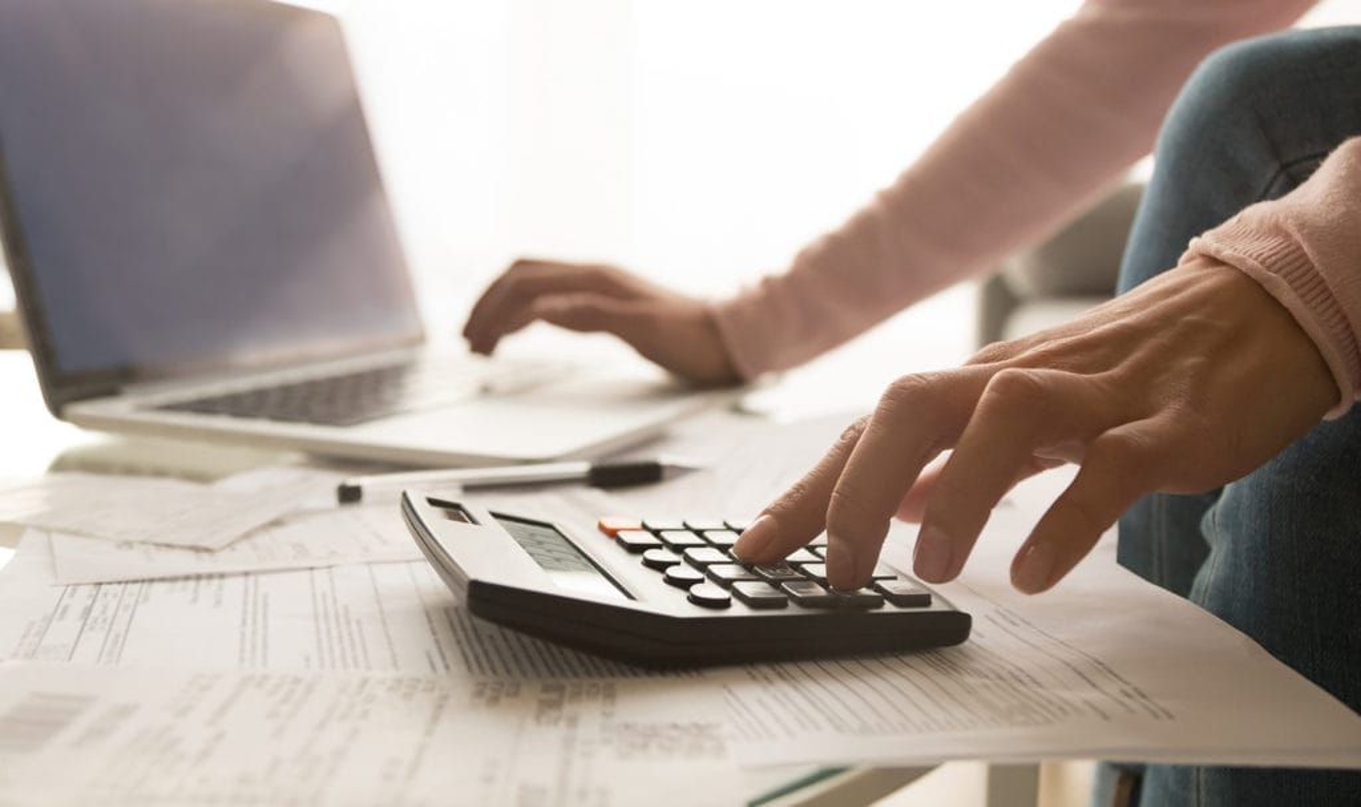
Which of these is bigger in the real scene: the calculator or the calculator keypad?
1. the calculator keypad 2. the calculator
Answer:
2
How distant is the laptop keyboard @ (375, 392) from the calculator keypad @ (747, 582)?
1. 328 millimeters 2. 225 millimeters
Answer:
1
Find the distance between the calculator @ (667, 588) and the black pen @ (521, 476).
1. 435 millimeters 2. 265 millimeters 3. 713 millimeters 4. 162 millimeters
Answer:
4
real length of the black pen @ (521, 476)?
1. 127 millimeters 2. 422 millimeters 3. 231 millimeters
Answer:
1
